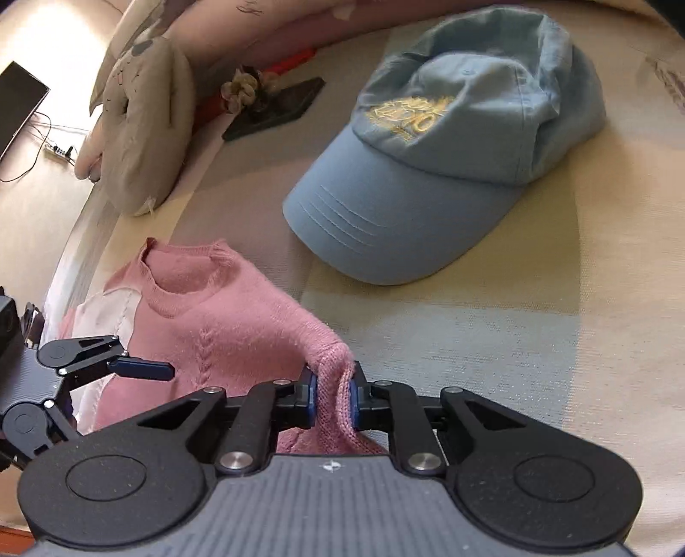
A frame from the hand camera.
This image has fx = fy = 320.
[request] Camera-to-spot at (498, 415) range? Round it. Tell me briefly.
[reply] The spot at (498, 415) is at a depth of 0.07 meters.
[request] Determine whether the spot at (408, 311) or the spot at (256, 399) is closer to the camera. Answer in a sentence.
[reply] In this photo, of the spot at (408, 311) and the spot at (256, 399), the one closer to the camera is the spot at (256, 399).
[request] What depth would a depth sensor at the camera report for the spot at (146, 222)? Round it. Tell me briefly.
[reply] The depth of the spot at (146, 222) is 0.37 meters.
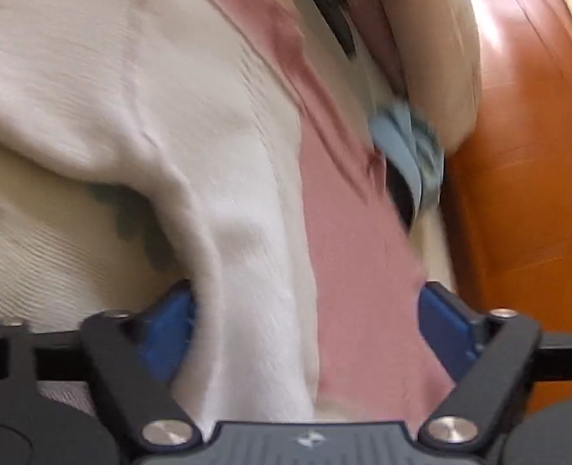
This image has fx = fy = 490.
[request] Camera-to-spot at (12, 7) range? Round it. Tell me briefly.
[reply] The spot at (12, 7) is at a depth of 0.11 meters.
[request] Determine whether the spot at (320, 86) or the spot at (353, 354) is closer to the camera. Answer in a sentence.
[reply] In this photo, of the spot at (320, 86) and the spot at (353, 354), the one closer to the camera is the spot at (353, 354).
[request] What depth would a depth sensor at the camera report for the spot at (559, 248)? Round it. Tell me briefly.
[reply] The depth of the spot at (559, 248) is 0.92 meters.
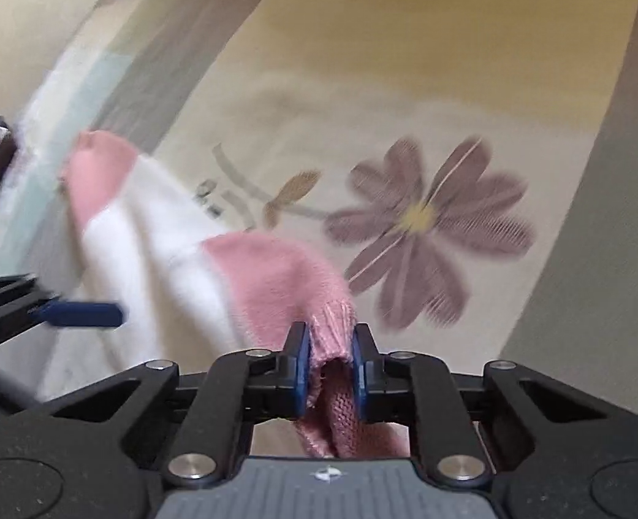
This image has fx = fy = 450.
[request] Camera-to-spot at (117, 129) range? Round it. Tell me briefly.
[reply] The spot at (117, 129) is at a depth of 0.47 meters.
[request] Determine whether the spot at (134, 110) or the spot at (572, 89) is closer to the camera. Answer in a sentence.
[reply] In this photo, of the spot at (134, 110) and the spot at (572, 89), the one closer to the camera is the spot at (572, 89).
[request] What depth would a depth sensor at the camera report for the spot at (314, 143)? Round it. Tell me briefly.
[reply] The depth of the spot at (314, 143) is 0.28 meters.
